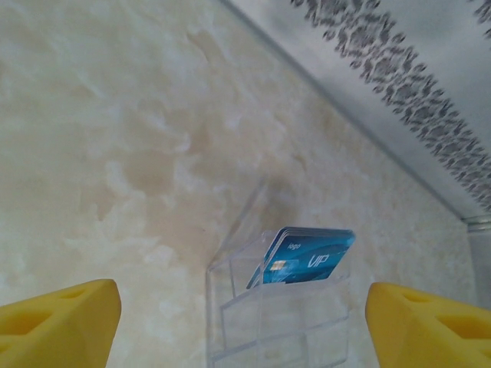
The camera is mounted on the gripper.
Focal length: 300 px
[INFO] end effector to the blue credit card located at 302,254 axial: 10.4 centimetres.
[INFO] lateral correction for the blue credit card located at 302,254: Right.
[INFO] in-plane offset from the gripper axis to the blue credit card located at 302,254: 4.3 centimetres to the right, 6.7 centimetres down.
